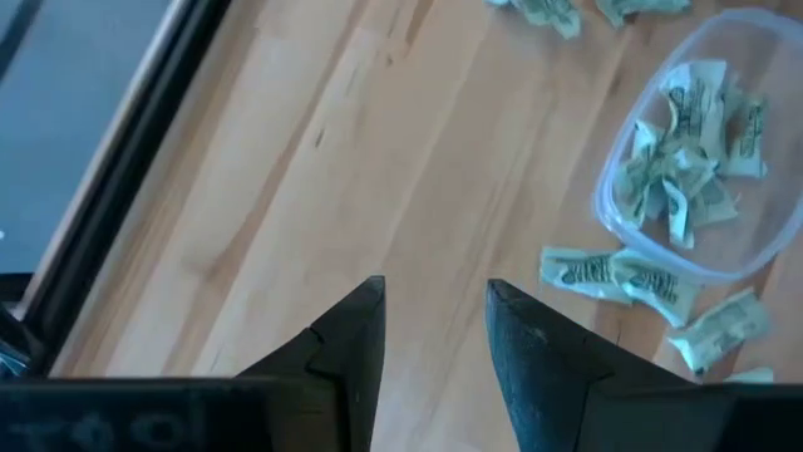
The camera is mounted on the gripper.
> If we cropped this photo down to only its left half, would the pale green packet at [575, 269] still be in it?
no
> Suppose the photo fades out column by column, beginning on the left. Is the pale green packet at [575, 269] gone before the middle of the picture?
no
